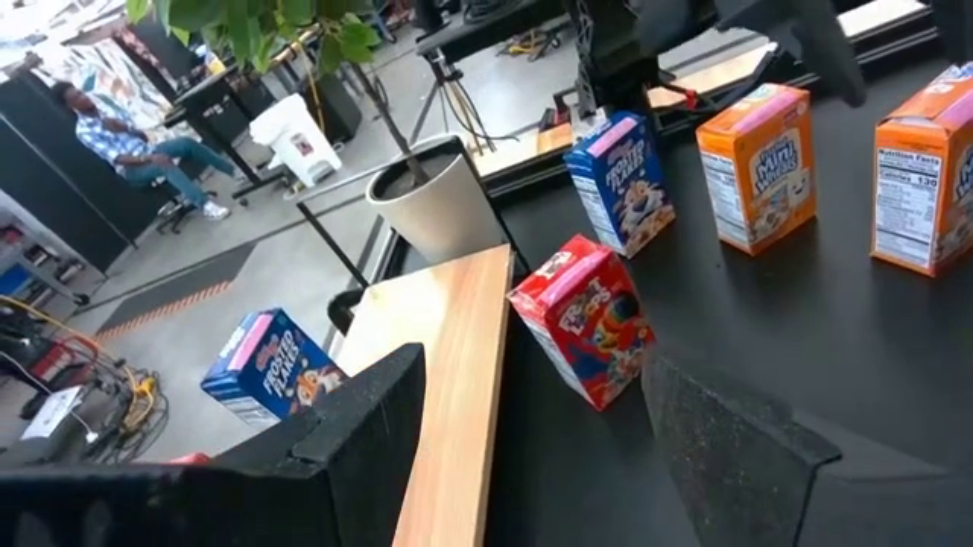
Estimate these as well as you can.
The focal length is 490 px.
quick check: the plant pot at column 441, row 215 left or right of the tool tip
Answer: left
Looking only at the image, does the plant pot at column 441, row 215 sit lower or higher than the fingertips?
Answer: higher
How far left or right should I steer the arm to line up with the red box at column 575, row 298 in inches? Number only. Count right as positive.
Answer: 1.8
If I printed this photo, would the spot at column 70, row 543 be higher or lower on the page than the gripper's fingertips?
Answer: lower
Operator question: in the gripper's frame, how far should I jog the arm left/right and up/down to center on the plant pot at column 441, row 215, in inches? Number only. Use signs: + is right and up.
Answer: -2.6, -2.5
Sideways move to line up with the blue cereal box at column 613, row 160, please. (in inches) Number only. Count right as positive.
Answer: 3.9
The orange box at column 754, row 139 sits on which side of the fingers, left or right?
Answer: right
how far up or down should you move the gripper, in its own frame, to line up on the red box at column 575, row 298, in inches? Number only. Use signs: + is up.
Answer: -2.9
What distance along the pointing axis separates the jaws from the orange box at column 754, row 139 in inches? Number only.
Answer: 11.3
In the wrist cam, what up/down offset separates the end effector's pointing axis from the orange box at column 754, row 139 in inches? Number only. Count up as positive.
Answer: 1.1
